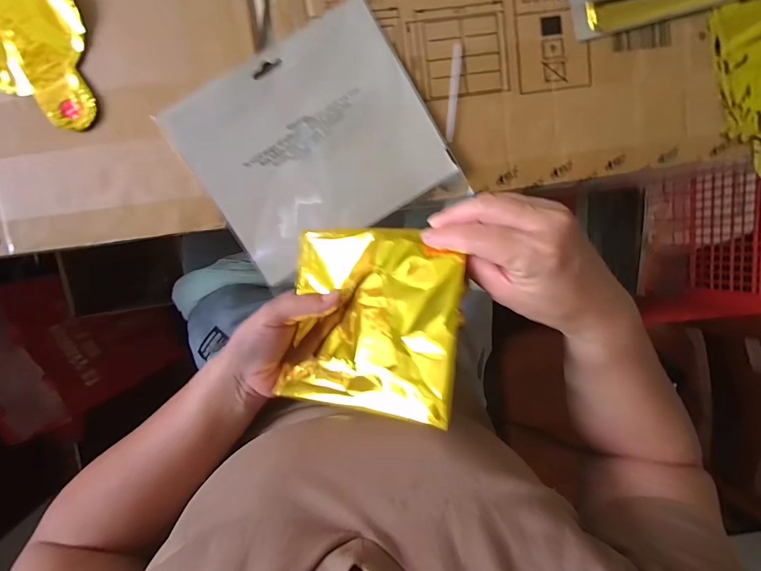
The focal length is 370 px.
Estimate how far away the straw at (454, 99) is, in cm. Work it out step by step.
Opposite edges: (458, 41), (450, 143)
True span ≈ 8.8 cm
Span in pixels = √((458 - 450)² + (143 - 41)²) = 102 px
Depth = focal length × true span / span in pixels = 370 × 8.8 / 102 = 31.9 cm
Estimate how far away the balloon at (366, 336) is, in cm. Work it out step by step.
Opposite edges: (400, 228), (366, 411)
True span ≈ 13.5 cm
Span in pixels = √((400 - 366)² + (411 - 228)²) = 186 px
Depth = focal length × true span / span in pixels = 370 × 13.5 / 186 = 26.9 cm
